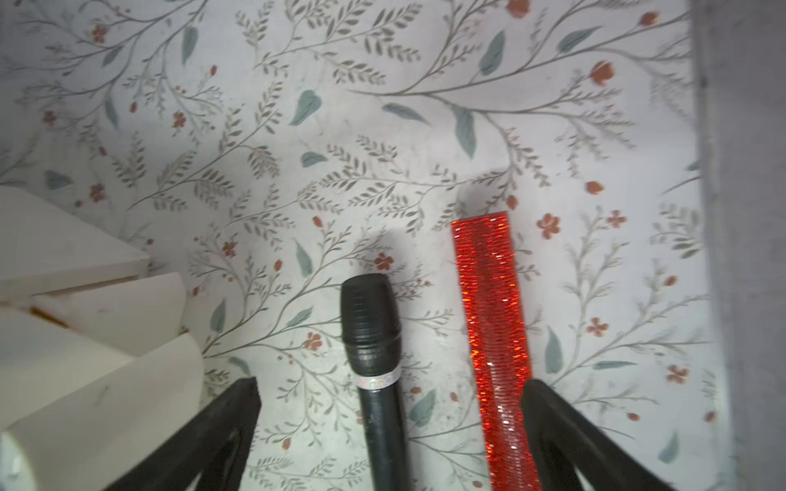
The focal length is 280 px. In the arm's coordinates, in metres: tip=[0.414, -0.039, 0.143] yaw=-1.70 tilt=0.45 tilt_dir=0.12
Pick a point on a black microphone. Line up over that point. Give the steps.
Black microphone: pixel (370, 323)
Going straight down, the gripper lands at: (410, 302)
Error right in the image ~ -0.026 m
Error up in the image ~ -0.005 m
Image right, in the arm's axes = (cos(yaw), sin(yaw)) = (cos(-1.70), sin(-1.70)) = (-0.129, -0.992)
Image up, in the arm's axes = (-sin(yaw), cos(yaw)) = (0.992, -0.129)
Move = error right * image right + error up * image up = -0.026 * (-0.129, -0.992) + (-0.005) * (0.992, -0.129) = (-0.002, 0.026) m
Target = tip + move = (0.414, -0.039) + (-0.002, 0.026) = (0.412, -0.013) m
Distance to move = sqrt((-0.002)**2 + 0.026**2) = 0.026 m
Already lined up (within 0.02 m)? 0.026 >= 0.02, so no
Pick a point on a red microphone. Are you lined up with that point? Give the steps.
Red microphone: pixel (489, 297)
Going straight down, the gripper lands at: (410, 302)
Error right in the image ~ 0.055 m
Error up in the image ~ 0.012 m
Image right, in the arm's axes = (cos(yaw), sin(yaw)) = (cos(-1.70), sin(-1.70)) = (-0.129, -0.992)
Image up, in the arm's axes = (-sin(yaw), cos(yaw)) = (0.992, -0.129)
Move = error right * image right + error up * image up = 0.055 * (-0.129, -0.992) + 0.012 * (0.992, -0.129) = (0.005, -0.056) m
Target = tip + move = (0.414, -0.039) + (0.005, -0.056) = (0.419, -0.095) m
Distance to move = sqrt(0.005**2 + (-0.056)**2) = 0.056 m
Lined up (within 0.02 m)? 0.056 >= 0.02, so no
